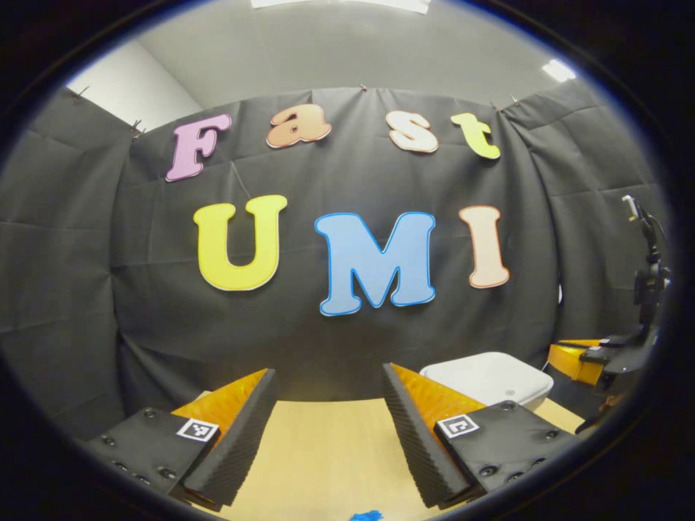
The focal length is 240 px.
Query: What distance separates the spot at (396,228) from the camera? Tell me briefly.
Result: The camera sees the spot at (396,228) at a depth of 23.8in.
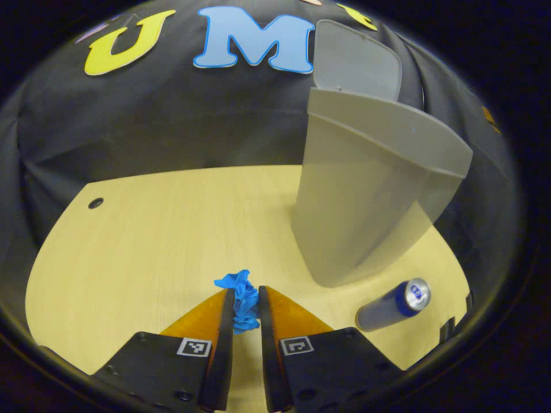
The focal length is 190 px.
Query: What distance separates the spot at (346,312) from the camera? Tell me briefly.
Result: The camera sees the spot at (346,312) at a depth of 9.5in.
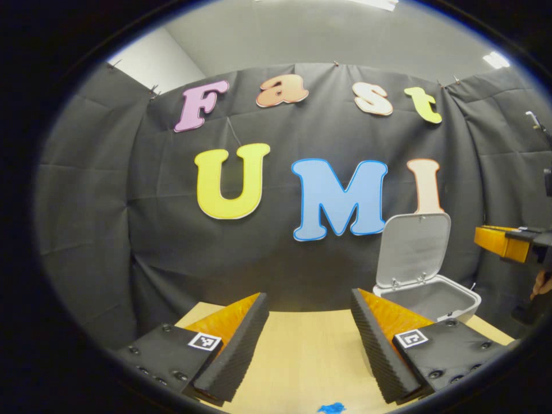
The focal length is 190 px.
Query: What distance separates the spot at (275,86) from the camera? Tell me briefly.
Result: The camera sees the spot at (275,86) at a depth of 24.5in.
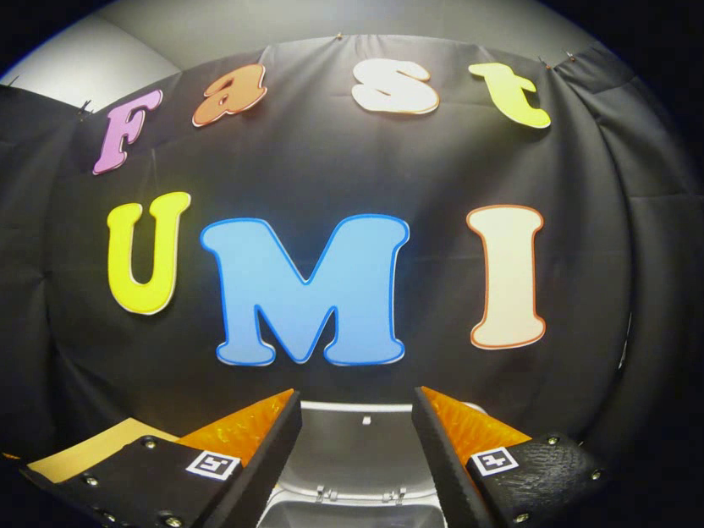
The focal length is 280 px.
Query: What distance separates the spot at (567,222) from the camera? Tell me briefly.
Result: The camera sees the spot at (567,222) at a depth of 18.1in.
